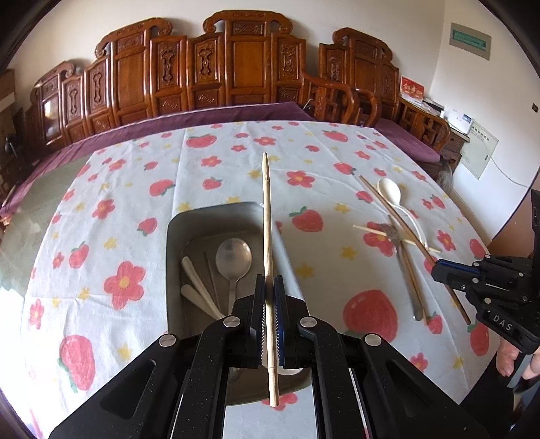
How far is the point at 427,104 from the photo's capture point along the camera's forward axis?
44.49 inches

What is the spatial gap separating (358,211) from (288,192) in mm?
126

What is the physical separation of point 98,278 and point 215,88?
1.139 meters

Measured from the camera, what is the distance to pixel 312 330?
0.074m

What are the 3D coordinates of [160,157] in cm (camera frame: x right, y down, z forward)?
(-25.4, -16.8, 41.5)

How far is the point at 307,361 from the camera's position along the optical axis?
2.57 inches

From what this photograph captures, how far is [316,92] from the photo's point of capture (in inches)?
35.15

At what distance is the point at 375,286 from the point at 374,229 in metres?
0.108

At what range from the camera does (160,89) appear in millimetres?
857

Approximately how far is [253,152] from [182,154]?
162mm

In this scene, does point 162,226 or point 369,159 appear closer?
point 162,226

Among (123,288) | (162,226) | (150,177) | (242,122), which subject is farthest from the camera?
(242,122)

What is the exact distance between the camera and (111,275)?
0.220m

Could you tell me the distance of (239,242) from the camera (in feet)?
0.801

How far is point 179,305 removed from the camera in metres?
0.191

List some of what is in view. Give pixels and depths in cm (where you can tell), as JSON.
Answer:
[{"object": "metal spoon", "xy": [234, 257], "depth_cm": 23.7}, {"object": "floral tablecloth", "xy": [118, 189], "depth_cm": 33.6}, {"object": "metal tray", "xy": [176, 230], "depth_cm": 22.9}, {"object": "pale chopstick", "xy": [267, 216]}]

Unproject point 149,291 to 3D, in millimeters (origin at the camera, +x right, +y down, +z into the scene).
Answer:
(-147, 76, 216)
